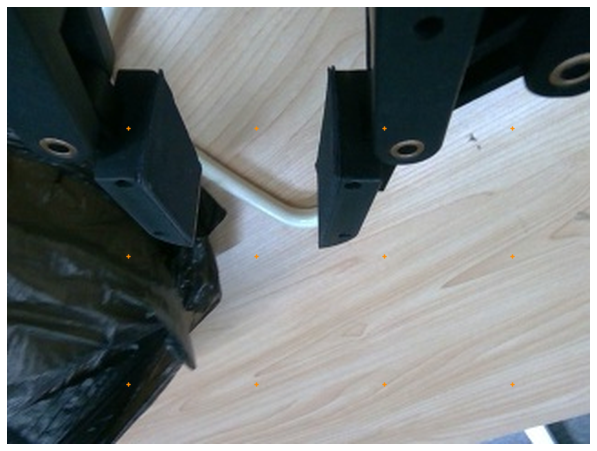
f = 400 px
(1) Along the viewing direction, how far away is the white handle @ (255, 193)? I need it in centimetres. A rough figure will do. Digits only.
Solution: 23
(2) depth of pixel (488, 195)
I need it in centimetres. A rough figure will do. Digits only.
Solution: 23
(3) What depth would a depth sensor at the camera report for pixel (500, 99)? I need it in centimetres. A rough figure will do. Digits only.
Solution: 20
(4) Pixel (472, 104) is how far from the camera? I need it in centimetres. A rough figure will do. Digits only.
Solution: 20
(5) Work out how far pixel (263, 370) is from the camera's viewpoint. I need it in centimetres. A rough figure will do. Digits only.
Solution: 34
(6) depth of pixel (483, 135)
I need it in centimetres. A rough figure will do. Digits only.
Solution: 21
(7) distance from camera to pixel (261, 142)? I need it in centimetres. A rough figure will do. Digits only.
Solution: 22
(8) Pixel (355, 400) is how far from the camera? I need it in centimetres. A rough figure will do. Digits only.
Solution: 35
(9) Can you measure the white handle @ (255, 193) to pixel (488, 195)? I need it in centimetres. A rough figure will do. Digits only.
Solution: 14
